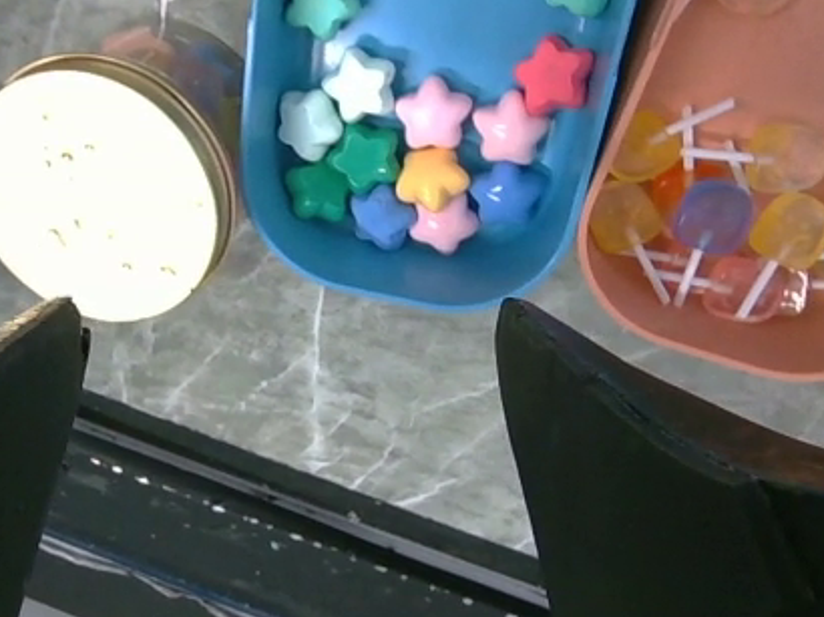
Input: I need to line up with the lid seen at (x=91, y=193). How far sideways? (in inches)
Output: Left by 2.4 in.
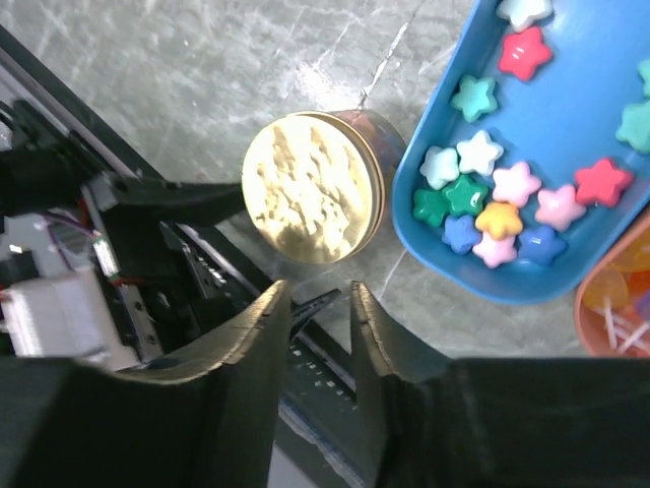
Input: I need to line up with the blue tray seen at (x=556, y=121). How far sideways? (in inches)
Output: Right by 4.6 in.
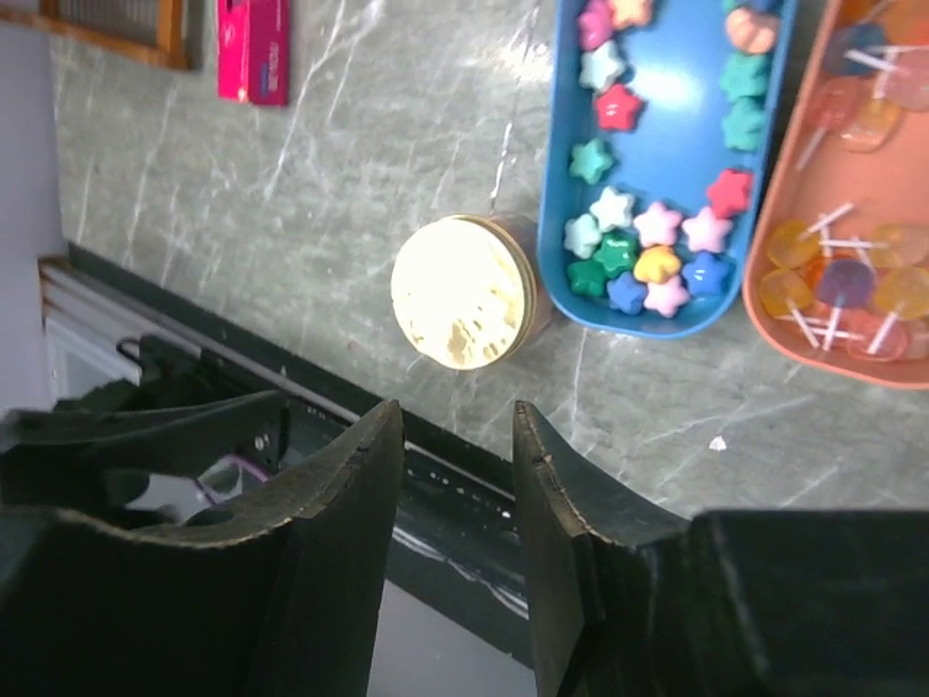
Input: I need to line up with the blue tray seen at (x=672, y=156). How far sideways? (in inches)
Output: Right by 4.2 in.
